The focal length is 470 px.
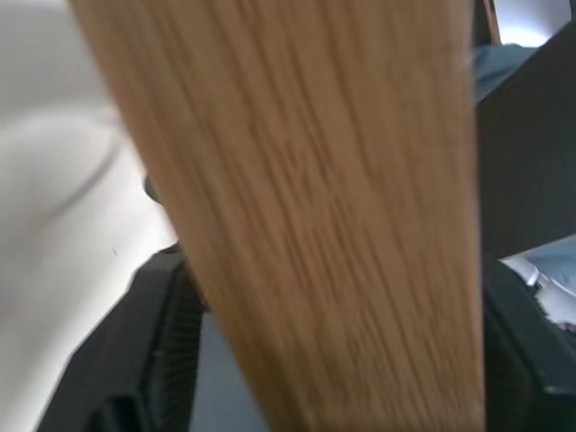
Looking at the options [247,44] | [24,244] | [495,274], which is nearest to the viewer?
[247,44]

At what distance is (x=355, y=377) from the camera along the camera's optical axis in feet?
0.214

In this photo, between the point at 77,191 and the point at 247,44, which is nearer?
the point at 247,44

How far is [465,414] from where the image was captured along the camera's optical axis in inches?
2.63

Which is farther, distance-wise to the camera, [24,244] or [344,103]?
[24,244]

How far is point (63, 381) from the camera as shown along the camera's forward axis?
0.064 m

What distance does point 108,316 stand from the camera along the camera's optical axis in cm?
7.2

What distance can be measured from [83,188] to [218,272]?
20.1 centimetres

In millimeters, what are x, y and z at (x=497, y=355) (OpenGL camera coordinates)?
(29, -20, -66)

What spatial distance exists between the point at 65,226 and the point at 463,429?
0.652ft

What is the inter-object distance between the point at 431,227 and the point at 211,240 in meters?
0.027

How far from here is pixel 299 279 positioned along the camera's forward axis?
61mm

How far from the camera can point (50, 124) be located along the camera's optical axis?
22.1cm

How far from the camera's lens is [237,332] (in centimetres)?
6.3

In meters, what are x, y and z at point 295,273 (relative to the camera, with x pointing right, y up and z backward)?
(0.001, -0.007, -0.060)

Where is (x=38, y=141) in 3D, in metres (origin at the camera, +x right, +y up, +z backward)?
(-0.116, 0.035, -0.211)

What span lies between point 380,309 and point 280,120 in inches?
1.11

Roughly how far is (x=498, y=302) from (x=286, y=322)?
3.4cm

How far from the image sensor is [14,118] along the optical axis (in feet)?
0.652

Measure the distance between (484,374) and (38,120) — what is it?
0.217 metres

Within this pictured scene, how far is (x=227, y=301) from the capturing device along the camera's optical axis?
6.1 cm

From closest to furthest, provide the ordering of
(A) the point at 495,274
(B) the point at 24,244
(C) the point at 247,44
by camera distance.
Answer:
1. (C) the point at 247,44
2. (A) the point at 495,274
3. (B) the point at 24,244

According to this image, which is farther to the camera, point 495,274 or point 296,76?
point 495,274
